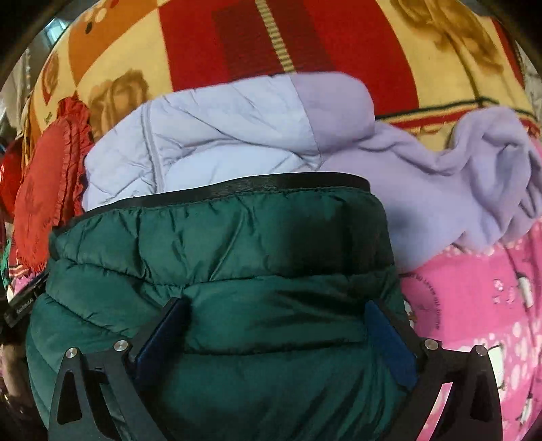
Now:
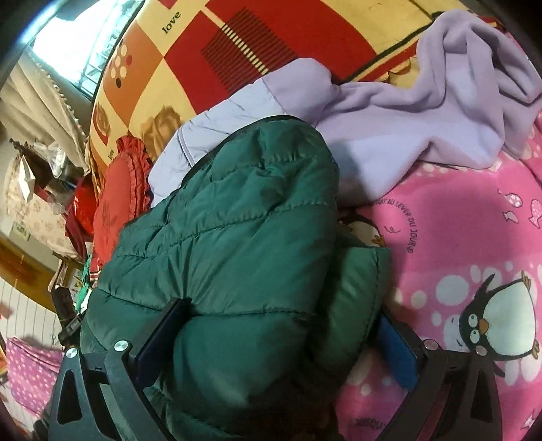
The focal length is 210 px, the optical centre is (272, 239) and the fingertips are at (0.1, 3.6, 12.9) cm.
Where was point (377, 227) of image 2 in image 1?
[410, 303]
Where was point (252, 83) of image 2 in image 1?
[271, 78]
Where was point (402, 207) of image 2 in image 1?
[429, 285]
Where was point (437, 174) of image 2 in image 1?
[452, 254]
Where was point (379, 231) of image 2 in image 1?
[412, 307]
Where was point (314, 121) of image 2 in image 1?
[332, 150]
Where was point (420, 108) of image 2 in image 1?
[435, 172]
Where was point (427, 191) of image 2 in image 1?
[446, 271]
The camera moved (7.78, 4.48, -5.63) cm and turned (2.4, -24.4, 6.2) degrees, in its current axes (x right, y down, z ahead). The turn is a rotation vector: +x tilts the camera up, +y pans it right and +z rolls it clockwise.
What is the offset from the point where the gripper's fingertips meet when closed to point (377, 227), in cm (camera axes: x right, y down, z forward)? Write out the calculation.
Match in image 1: (410, 303)
Lens distortion: too large to triangulate
Depth ≈ 12.5 cm
Right of the camera ≈ 6.9 cm
Down from the camera ≈ -0.8 cm
From the fingertips = (right, down, depth) - fingertips = (6.9, -0.8, 12.5) - (0.1, 3.6, 12.9) = (6.8, -4.4, -0.4) cm
Between the fingers? no
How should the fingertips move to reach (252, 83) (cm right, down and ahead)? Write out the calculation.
Match in image 1: (271, 78)
Lens distortion: large, but it mostly cancels out here
Corrected for the turn = (271, 78) rotated by (-2.4, 24.4, -6.2) degrees = (346, 76)
Disparity in x = 346 - 252 = 94 px
Pixels from centre = 346 - 272 = 74 px
Depth = (focal length × move right - pixels from centre × move ahead) / disparity = (210 × 7.78 - 74 × (-5.63)) / 94 = (1633.8 - (-416.62)) / 94 = 2050.42 / 94 = 21.8 cm
Right of the camera ≈ -2.7 cm
Down from the camera ≈ -20.5 cm
From the fingertips = (right, down, depth) - fingertips = (-2.7, -20.5, 21.8) - (0.1, 3.6, 12.9) = (-2.8, -24.1, 8.9) cm
Between the fingers? no
